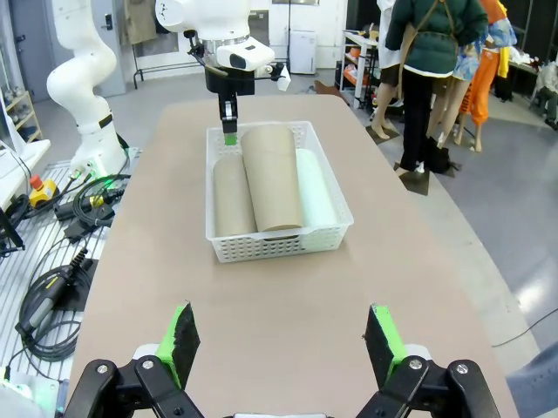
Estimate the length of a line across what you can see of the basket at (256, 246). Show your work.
Real size ≈ 21.4 cm
Edges: (205, 197), (337, 181)
Apparent size = √((337 - 205)² + (197 - 181)²) = 133 px
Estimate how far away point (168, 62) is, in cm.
363.4
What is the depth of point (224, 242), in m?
0.441
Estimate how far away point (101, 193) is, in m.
0.800
